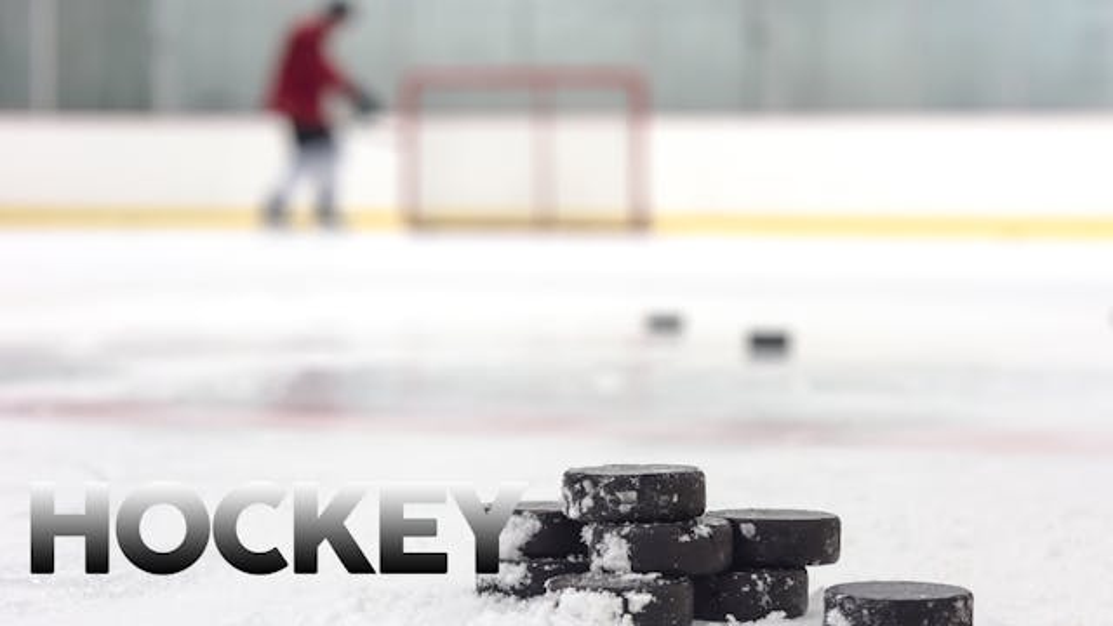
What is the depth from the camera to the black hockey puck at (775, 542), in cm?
183.5
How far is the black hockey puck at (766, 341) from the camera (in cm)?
407.7
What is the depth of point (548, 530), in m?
1.855
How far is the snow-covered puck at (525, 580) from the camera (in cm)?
185.0
